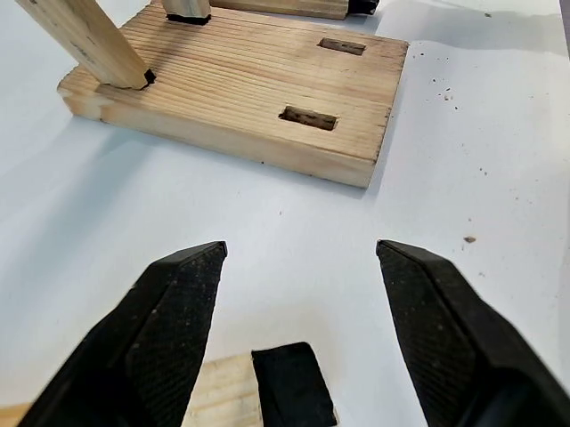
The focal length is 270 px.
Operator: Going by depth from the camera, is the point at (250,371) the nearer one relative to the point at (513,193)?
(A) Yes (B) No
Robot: A
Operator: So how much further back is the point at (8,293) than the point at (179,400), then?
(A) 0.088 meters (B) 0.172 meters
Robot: A
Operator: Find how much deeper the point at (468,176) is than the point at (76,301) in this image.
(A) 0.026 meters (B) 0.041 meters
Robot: B
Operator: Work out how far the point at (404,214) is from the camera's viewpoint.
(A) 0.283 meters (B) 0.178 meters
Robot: B
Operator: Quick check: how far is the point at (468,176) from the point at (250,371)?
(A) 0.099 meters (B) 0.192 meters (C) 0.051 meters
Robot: B
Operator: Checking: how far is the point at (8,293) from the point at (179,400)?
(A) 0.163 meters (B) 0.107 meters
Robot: A
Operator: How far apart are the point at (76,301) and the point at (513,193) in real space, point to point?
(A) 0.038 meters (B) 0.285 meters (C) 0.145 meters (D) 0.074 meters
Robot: B
